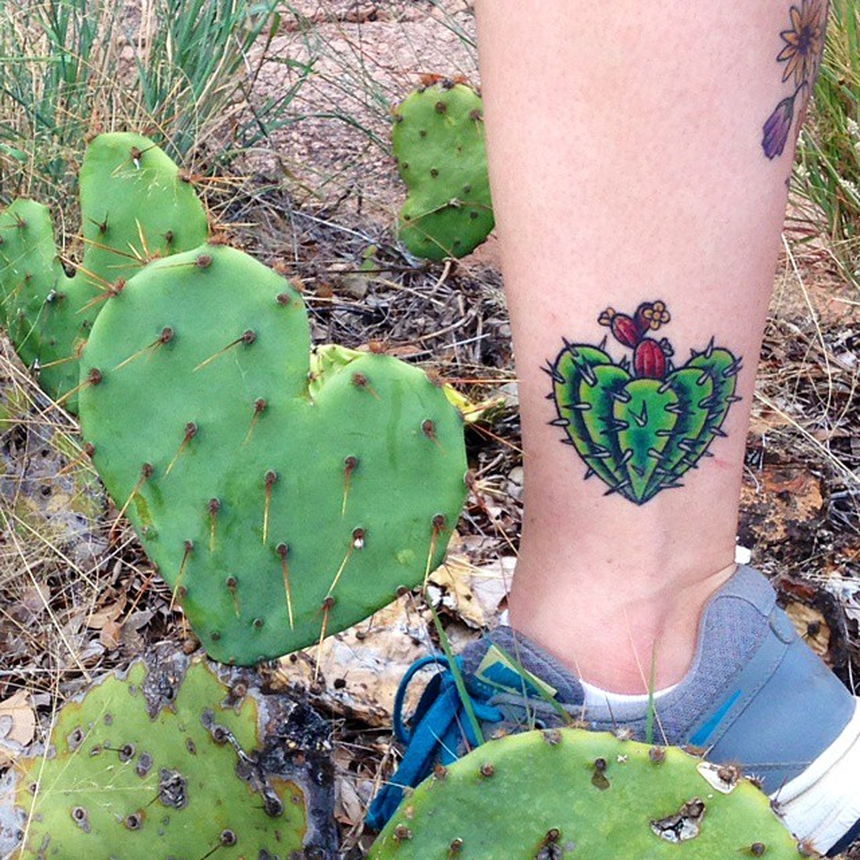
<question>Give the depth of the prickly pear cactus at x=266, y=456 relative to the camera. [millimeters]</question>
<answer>703 mm</answer>
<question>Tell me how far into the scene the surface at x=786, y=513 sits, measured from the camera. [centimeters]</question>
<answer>96.4 cm</answer>
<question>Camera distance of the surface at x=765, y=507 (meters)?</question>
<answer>0.967 m</answer>
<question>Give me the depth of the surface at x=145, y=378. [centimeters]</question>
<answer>70.1 cm</answer>
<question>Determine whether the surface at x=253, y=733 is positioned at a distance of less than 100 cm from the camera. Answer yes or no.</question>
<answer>yes</answer>
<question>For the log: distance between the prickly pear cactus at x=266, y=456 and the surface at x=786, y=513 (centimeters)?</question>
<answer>37.9 cm</answer>
